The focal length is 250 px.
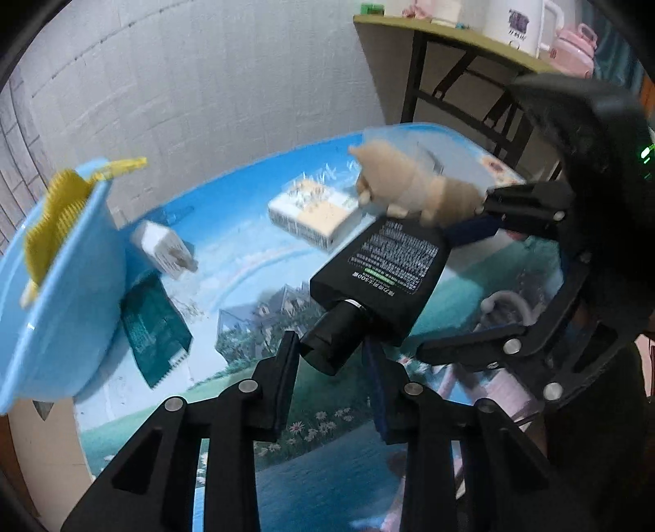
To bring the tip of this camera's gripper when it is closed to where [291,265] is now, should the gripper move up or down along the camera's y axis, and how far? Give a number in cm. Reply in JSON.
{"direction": "up", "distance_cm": 4.4}

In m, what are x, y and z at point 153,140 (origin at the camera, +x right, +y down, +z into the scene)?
(-0.446, -0.347, 0.455)

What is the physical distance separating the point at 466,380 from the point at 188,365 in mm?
183

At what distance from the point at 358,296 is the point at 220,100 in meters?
0.65

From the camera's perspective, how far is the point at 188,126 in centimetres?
48.7

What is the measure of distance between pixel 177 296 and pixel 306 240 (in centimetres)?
11.7

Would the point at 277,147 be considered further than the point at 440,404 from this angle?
Yes

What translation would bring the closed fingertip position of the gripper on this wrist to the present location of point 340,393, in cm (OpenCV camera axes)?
(0.7, 3.2, 0.3)

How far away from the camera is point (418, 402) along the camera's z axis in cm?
7.0

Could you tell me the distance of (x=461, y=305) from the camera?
167mm

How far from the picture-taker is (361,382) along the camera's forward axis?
13.7 centimetres

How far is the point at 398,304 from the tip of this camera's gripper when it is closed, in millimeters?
42

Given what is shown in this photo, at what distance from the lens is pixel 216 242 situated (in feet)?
0.68

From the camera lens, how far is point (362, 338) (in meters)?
0.12

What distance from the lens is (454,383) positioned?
0.13 meters

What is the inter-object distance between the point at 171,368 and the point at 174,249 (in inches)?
3.58

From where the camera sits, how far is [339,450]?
11.5cm

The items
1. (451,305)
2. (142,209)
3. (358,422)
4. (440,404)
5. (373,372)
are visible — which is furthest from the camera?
(142,209)

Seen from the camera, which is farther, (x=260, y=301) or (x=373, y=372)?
(x=260, y=301)

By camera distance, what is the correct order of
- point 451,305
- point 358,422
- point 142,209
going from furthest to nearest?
point 142,209 > point 451,305 > point 358,422

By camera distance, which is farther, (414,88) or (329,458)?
(414,88)

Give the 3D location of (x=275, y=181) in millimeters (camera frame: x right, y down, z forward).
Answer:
(-57, -102, 251)

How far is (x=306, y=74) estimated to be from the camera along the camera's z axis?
0.54 metres

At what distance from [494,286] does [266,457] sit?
8.05 inches

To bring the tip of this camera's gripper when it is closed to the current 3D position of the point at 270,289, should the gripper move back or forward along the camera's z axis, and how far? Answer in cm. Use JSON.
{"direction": "forward", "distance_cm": 5.2}

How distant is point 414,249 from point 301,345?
3.58 inches

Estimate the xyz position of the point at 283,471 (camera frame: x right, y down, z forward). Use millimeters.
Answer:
(-25, 108, 108)
